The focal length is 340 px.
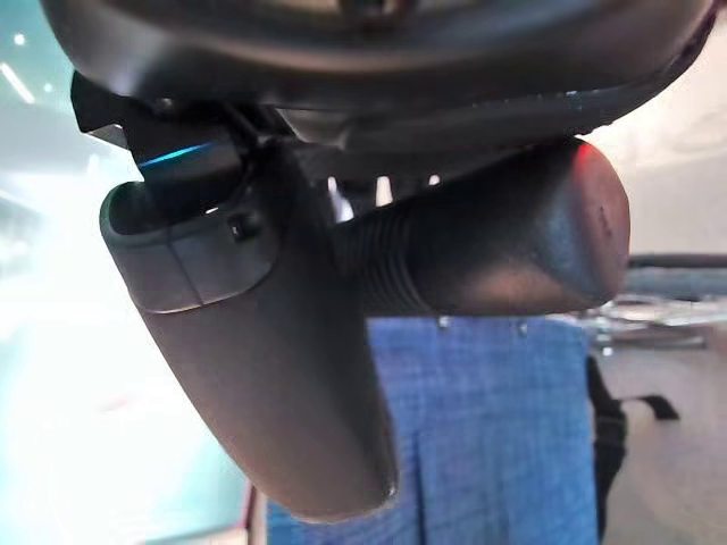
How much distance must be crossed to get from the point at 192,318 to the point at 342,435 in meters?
0.039

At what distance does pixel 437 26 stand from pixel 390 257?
41 millimetres

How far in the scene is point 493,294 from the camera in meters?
0.067

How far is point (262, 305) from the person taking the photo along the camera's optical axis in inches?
2.36

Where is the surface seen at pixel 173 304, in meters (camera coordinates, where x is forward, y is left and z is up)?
(0.058, 0.032, -0.004)

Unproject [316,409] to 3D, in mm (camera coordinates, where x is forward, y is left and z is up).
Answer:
(70, 9, -26)

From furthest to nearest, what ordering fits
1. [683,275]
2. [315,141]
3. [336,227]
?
[683,275]
[336,227]
[315,141]

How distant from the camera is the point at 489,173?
0.219 ft

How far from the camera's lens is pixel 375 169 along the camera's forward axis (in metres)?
0.085

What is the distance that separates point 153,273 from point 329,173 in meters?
0.051

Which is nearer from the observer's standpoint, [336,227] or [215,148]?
[215,148]

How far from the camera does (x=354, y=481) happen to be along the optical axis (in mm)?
78

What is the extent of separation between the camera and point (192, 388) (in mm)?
68

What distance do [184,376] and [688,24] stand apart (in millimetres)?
100

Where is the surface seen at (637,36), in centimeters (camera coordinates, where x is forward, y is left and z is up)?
(4.5, -3.7, 3.3)

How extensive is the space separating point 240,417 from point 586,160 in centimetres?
8.2

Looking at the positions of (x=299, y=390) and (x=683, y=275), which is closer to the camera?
(x=299, y=390)

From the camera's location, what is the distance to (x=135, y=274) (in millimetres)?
57

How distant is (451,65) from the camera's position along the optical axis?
0.045 meters

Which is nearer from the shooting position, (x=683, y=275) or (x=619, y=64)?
(x=619, y=64)

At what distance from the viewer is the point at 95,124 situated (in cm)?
5.6

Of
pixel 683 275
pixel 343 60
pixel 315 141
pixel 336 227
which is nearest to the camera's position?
pixel 343 60

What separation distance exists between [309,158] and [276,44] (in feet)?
0.123
